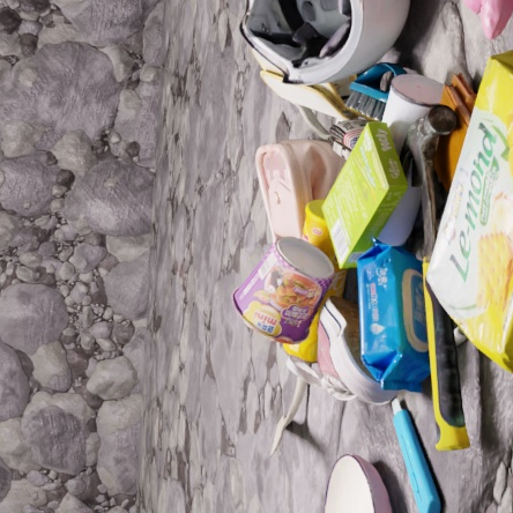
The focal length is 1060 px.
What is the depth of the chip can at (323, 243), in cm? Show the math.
Opposite edges: (324, 201), (299, 360)
True size parallel to the image plane ≈ 21.2 cm
Size in pixels = √((324 − 299)² + (360 − 201)²) = 161 px
Distance = focal length × true size / size in pixels = 1060 × 21.2 / 161 = 139.6 cm
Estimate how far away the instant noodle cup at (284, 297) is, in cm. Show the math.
Opposite edges: (319, 249), (256, 331)
True size parallel to the image plane ≈ 12.8 cm
Size in pixels = √((319 − 256)² + (331 − 249)²) = 103 px
Distance = focal length × true size / size in pixels = 1060 × 12.8 / 103 = 131.7 cm
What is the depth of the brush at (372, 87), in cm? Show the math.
Opposite edges: (393, 63), (363, 117)
True size parallel to the image plane ≈ 7.2 cm
Size in pixels = √((393 − 363)² + (117 − 63)²) = 62 px
Distance = focal length × true size / size in pixels = 1060 × 7.2 / 62 = 123.1 cm
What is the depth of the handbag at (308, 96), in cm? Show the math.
Opposite edges: (253, 55), (332, 132)
True size parallel to the image plane ≈ 14.7 cm
Size in pixels = √((332 − 253)² + (132 − 55)²) = 110 px
Distance = focal length × true size / size in pixels = 1060 × 14.7 / 110 = 141.7 cm
